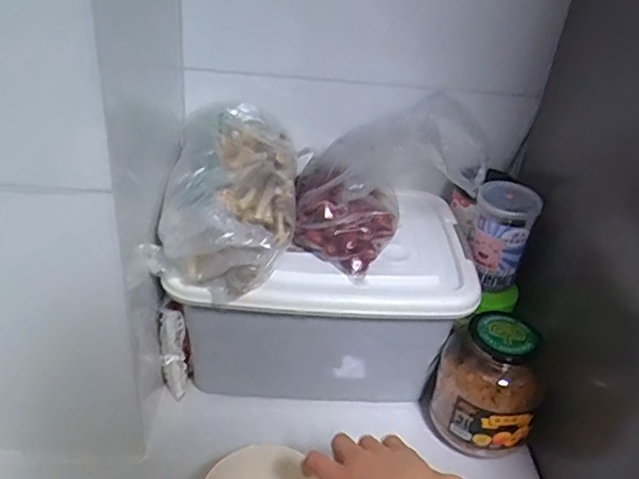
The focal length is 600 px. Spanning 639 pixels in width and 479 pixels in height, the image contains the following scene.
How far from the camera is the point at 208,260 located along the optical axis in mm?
650

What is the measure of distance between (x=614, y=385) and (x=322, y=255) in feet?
1.286

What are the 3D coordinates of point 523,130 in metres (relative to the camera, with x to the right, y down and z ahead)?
(0.290, -0.155, 0.852)

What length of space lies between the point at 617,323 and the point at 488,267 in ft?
0.569

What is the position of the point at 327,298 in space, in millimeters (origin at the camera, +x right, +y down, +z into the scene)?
(9, 67, 677)

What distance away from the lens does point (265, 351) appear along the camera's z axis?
0.912 meters

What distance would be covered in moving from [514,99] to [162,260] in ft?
1.650

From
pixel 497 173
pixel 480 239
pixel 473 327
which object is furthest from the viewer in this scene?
pixel 497 173

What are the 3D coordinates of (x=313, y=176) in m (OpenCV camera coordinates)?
(-0.007, -0.075, 0.717)

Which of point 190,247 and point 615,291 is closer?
point 190,247

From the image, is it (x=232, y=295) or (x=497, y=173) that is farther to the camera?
(x=497, y=173)

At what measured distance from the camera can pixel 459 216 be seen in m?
0.840

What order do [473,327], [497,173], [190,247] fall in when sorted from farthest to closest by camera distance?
1. [497,173]
2. [473,327]
3. [190,247]

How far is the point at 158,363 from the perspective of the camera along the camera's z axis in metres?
0.760

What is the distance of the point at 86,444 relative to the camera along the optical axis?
0.715 meters

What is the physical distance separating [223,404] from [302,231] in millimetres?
263

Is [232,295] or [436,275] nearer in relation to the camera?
[232,295]

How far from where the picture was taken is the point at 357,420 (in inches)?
31.48

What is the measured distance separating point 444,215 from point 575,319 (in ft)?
0.719

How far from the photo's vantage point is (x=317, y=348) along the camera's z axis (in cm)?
89.1

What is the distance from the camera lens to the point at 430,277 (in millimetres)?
722

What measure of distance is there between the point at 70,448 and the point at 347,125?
56.6cm

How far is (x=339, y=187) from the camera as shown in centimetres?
69.0
